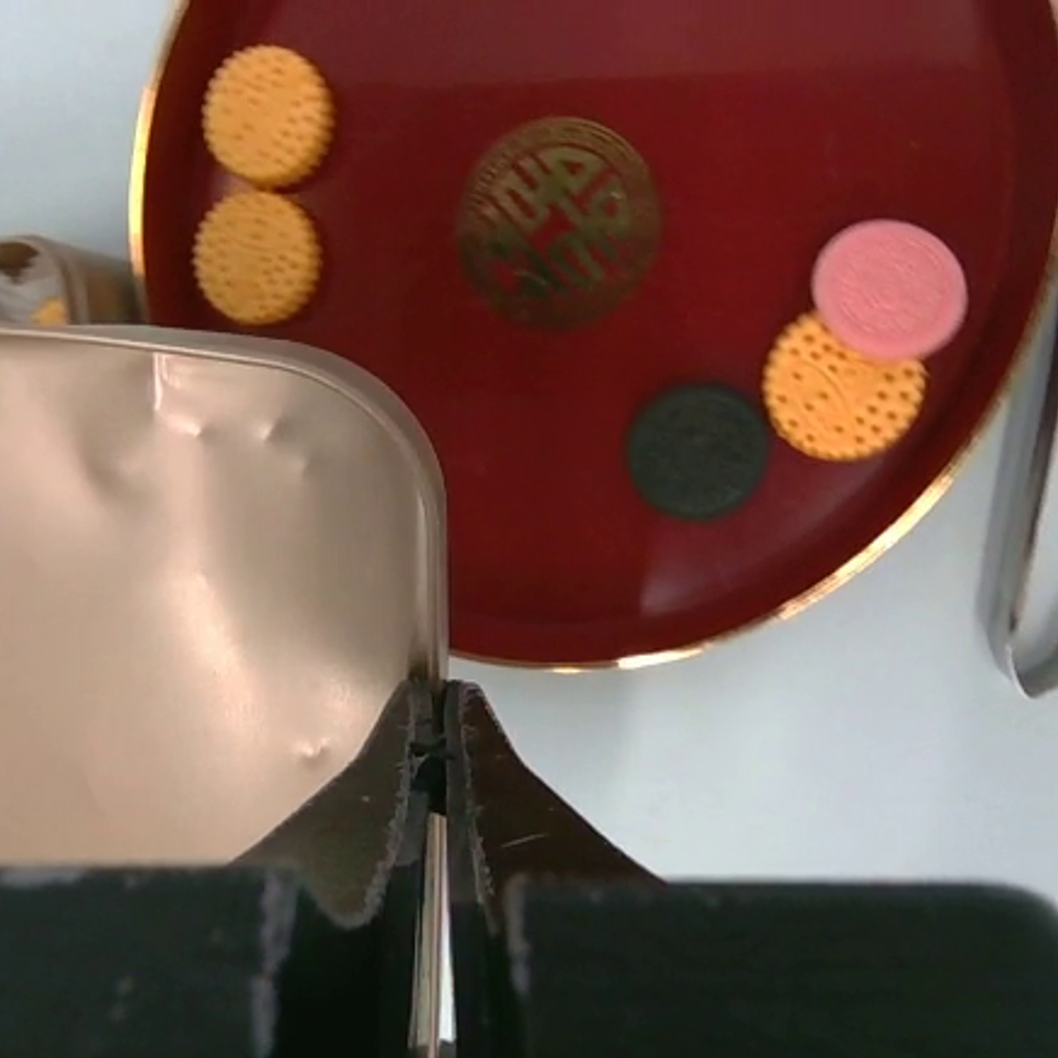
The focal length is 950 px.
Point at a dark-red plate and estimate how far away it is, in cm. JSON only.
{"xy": [785, 122], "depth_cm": 29.9}
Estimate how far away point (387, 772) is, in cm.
10.4
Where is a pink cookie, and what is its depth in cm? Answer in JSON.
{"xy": [891, 297], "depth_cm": 28.4}
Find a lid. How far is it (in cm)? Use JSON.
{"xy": [18, 593], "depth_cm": 15.2}
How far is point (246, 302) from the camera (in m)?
0.349
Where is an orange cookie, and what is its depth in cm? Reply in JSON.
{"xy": [843, 406], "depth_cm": 29.7}
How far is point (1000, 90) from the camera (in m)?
0.278
